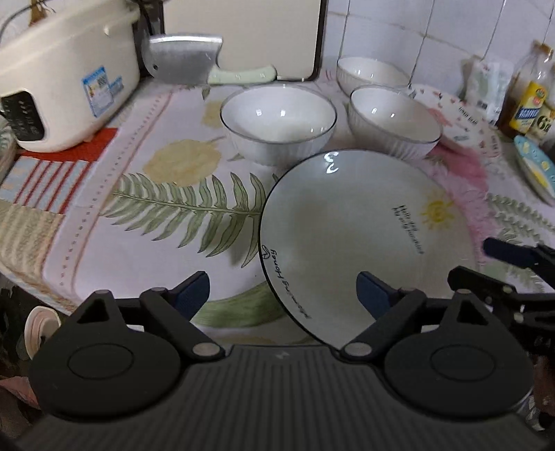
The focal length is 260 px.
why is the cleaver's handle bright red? It isn't red, the cleaver's handle is a pale cream or beige colour.
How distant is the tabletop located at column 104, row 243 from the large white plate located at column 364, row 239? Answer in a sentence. The real-world distance between the large white plate located at column 364, row 239 and the tabletop located at column 104, row 243 is approximately 255 mm.
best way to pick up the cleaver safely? Grip it by the pale handle and keep the blade's edge pointed away from people.
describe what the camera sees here A large white plate sits on a tabletop with a leaf-patterned cover, with white bowls, a cleaver and a white appliance behind it and black gripper parts in the foreground.
